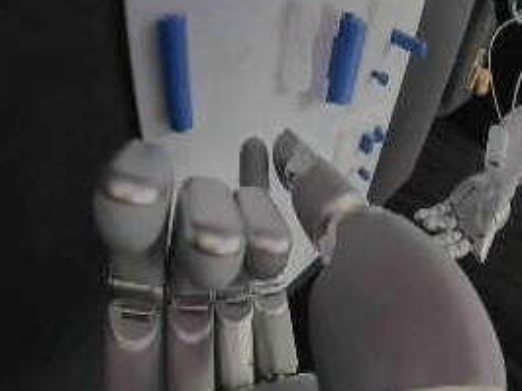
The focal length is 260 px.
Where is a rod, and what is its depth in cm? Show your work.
Pixel: (175, 71)
Opposite edges: (170, 14), (179, 132)
Size in the image = √((179 − 170)² + (132 − 14)²) = 118 px
Physical size ≈ 4.9 cm
Distance from the camera = focal length × physical size ÷ size in the image = 260 × 4.9 ÷ 118 = 10.8 cm
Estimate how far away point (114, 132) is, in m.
0.121
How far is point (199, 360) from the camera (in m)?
0.086
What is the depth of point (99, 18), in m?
0.087
